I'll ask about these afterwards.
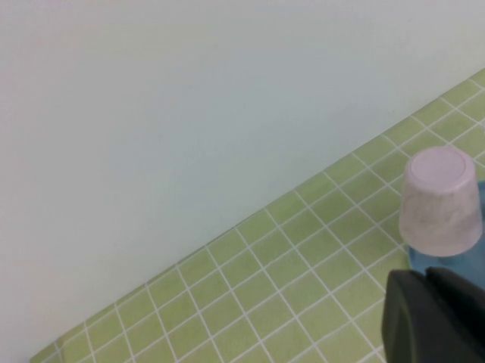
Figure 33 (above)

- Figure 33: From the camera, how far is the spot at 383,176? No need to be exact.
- 57 centimeters
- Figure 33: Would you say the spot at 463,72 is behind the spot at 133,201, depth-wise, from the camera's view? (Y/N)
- Y
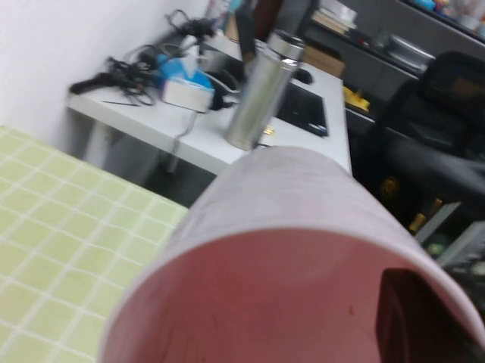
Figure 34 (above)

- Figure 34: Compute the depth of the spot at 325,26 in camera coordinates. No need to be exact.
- 223 centimeters
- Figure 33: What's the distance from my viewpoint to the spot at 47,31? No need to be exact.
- 35 centimeters
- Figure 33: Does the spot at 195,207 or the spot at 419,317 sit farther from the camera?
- the spot at 195,207
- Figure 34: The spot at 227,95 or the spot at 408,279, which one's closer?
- the spot at 408,279
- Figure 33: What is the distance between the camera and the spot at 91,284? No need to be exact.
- 52 centimeters
